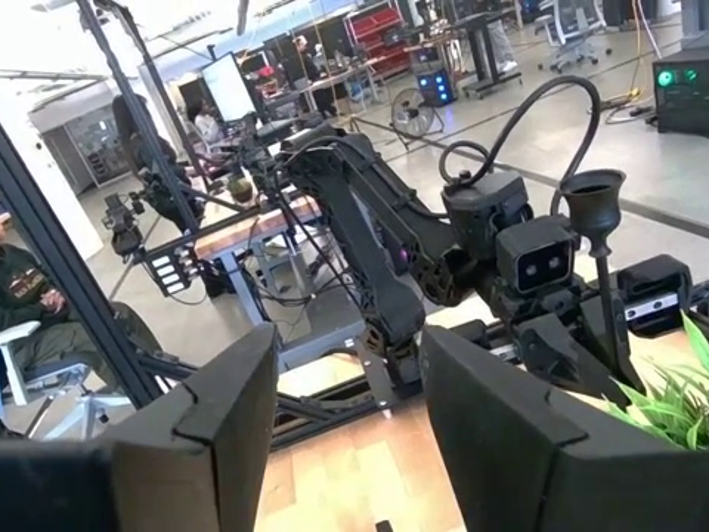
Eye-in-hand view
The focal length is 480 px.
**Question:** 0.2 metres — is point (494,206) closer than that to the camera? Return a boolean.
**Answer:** False

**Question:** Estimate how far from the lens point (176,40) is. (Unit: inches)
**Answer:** 166.3 inches

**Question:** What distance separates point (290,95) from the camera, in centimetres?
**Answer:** 484.2 centimetres

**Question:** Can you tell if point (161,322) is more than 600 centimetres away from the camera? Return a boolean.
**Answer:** False

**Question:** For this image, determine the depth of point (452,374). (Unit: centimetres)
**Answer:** 9.1 centimetres

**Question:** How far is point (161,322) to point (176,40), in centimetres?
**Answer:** 267.8 centimetres

